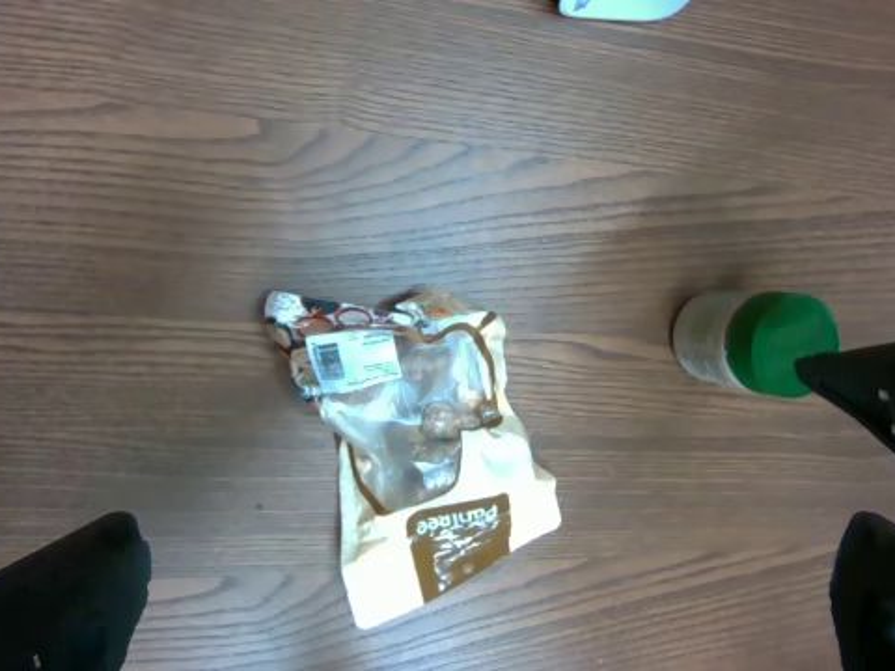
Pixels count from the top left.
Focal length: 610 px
Based on the photo, is the white barcode label too wide to grip with fingers that open to 3 centimetres? Answer yes or no.
yes
From the white barcode label at (355,356), in which camera directions and by how much does the packet at (446,491) lie? Left/right, up/down, forward/back please.
right 5.2 centimetres, then down 8.3 centimetres, then forward 2.4 centimetres
Which direction, right or left, would a robot push the packet to get it to the jar lid?
right
Vertically in the frame, which direction is the jar lid from the packet: down or up?
up
